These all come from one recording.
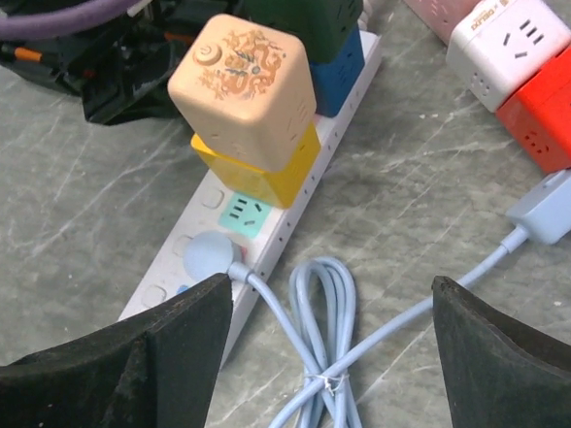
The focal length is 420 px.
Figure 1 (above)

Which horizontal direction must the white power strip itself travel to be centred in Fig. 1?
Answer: right
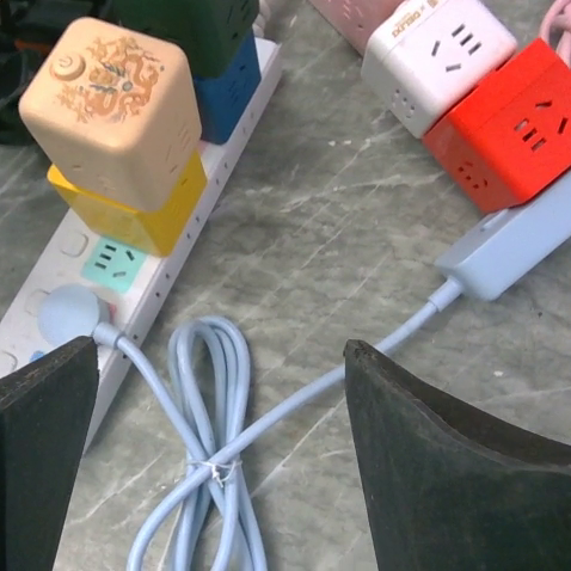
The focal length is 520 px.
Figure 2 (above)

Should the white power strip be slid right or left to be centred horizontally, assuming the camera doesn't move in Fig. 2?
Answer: right
